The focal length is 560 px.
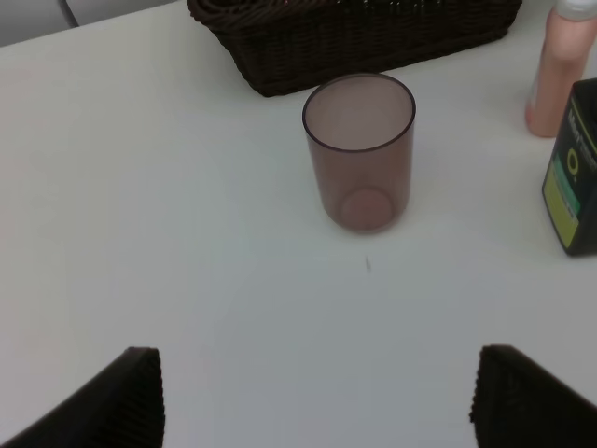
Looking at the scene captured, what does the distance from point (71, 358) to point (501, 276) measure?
0.29 metres

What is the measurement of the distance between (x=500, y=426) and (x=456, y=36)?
0.43 meters

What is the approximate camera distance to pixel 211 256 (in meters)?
0.41

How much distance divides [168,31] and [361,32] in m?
0.22

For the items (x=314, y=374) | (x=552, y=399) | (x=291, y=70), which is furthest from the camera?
(x=291, y=70)

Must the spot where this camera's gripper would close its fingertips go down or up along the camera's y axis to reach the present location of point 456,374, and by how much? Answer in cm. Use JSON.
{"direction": "down", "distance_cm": 5.7}

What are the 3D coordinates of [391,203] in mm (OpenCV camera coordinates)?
(59, -16, 377)

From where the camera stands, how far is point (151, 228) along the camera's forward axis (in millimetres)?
429

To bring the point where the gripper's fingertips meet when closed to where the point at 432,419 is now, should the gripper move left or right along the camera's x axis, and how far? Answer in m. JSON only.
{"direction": "right", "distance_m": 0.070}

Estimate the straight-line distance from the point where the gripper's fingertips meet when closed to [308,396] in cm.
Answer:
22.9

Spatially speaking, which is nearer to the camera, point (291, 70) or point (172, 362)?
point (172, 362)

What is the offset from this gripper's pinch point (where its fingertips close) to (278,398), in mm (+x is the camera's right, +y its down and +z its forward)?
(-19, 73, 219)

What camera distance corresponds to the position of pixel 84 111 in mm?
512

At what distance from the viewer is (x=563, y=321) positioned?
35.0cm

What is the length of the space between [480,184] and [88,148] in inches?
12.69

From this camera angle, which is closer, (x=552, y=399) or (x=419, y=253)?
(x=552, y=399)

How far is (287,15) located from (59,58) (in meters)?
0.27

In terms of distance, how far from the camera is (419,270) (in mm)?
382

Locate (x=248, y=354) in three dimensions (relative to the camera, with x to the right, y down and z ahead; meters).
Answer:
(-0.035, 0.081, 0.362)

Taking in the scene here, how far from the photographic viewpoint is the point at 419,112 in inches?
18.41

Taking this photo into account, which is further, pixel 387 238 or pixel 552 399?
pixel 387 238

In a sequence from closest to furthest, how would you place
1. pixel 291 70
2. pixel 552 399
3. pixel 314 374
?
1. pixel 552 399
2. pixel 314 374
3. pixel 291 70

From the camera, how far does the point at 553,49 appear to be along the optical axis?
0.38 metres

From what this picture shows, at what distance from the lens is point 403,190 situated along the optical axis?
38.0cm

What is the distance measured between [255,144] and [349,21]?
121 millimetres

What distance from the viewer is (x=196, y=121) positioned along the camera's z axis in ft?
1.61

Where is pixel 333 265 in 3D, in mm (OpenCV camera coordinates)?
(21, 26, 392)
